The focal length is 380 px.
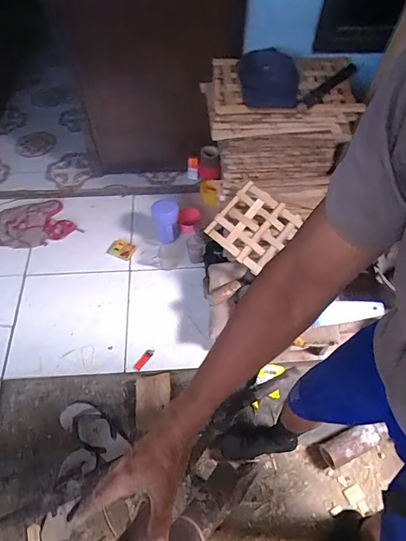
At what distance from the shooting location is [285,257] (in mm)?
405

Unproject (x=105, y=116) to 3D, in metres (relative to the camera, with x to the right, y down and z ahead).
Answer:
(-0.365, -0.572, 1.408)

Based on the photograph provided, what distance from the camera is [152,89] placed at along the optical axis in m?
1.41

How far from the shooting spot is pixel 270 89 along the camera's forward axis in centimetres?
110.7

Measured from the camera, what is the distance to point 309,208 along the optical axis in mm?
1222

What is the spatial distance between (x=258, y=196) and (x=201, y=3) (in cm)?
59.2

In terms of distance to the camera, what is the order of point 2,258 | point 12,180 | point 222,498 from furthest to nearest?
point 12,180
point 2,258
point 222,498

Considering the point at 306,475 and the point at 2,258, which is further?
the point at 2,258

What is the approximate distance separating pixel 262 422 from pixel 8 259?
3.493 feet

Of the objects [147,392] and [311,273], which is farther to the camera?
[147,392]

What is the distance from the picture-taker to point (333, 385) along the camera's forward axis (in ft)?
2.53

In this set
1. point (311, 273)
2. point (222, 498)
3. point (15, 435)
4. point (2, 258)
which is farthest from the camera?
point (2, 258)

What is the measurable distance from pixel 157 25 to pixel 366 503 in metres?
1.52

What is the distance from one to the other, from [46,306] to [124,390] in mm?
410

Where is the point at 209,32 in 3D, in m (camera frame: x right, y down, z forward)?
(0.023, -0.817, 1.297)

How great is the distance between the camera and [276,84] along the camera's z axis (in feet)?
3.64

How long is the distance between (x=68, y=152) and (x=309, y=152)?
1.00m

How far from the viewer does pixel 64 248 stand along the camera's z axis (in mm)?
1454

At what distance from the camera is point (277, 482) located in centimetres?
112.1

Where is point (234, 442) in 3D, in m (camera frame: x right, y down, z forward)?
(0.098, 0.534, 1.176)

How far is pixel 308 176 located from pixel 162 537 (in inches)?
43.20

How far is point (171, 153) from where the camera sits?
1786 millimetres

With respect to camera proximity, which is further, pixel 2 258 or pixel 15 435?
pixel 2 258
